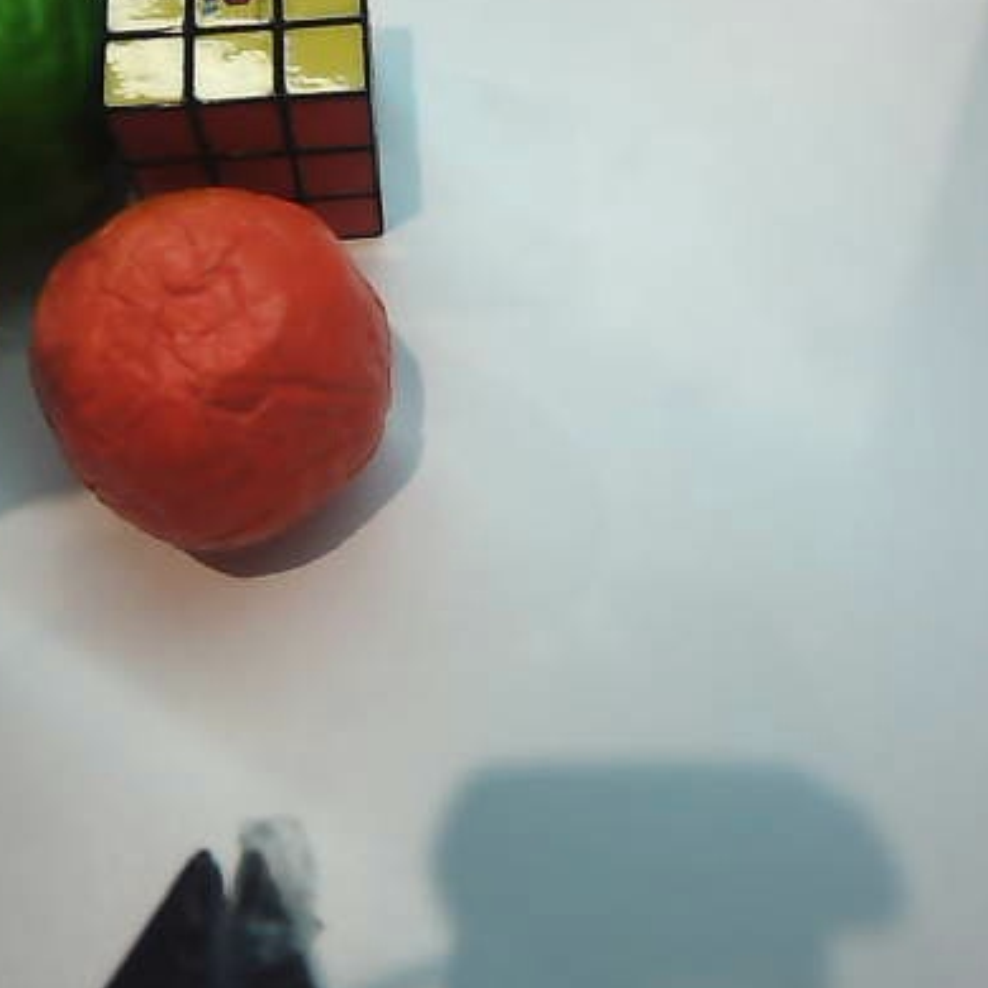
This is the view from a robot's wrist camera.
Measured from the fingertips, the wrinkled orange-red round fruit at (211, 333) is 12cm away.
